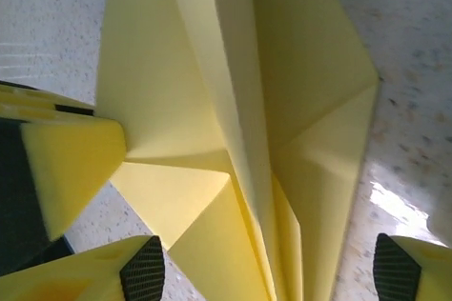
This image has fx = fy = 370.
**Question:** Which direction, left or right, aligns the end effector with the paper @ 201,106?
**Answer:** left

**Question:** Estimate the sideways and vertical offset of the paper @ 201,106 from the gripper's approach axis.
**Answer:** left: 2.2 centimeters; up: 2.1 centimeters

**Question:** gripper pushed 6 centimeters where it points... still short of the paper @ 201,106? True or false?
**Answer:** false

